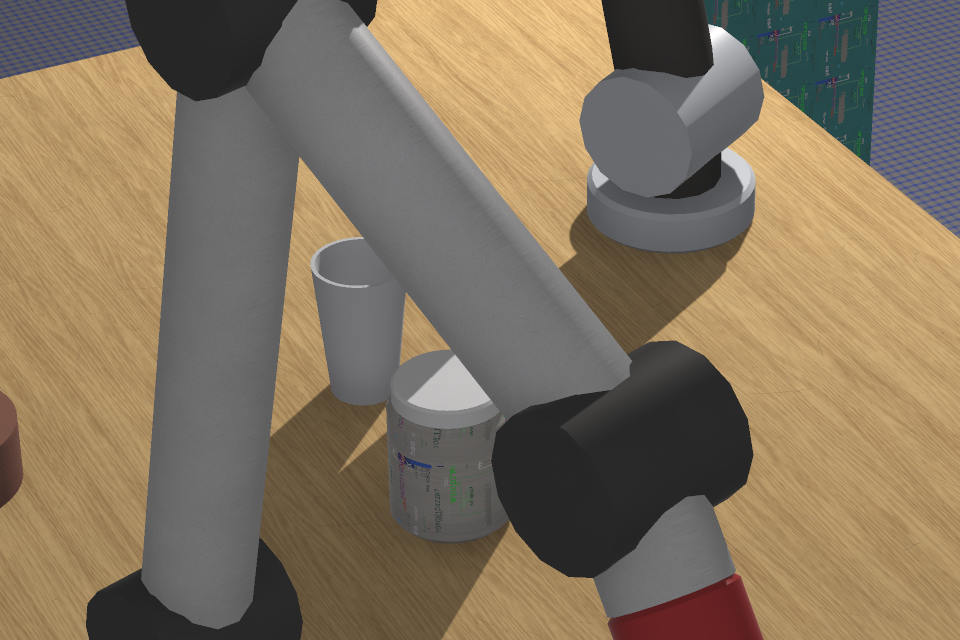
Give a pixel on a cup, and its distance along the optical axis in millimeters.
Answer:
(358, 319), 2310 millimeters

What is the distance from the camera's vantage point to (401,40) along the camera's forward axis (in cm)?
283.9

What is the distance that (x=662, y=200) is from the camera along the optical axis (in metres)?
2.529

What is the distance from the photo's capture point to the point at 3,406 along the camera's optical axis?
227.7 centimetres

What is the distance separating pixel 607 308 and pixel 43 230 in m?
0.456

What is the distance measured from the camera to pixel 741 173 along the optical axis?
2.562m

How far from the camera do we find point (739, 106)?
8.260 ft

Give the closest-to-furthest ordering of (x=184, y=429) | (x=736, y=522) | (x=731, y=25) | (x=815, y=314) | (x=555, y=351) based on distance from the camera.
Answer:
1. (x=555, y=351)
2. (x=184, y=429)
3. (x=736, y=522)
4. (x=815, y=314)
5. (x=731, y=25)

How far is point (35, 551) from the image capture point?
2214 mm

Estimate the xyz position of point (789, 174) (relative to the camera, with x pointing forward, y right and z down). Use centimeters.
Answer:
(263.0, 24.8, -11.7)

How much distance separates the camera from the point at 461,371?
2195mm

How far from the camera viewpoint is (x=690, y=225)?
8.244 feet

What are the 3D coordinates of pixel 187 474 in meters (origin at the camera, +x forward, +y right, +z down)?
(1.796, -0.160, 0.085)

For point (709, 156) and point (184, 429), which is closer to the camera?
point (184, 429)

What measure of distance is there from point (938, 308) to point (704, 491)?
36.21 inches

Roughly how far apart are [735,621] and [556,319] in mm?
167

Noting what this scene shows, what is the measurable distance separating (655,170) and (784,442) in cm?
28.7

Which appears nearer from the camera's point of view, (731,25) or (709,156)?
(709,156)
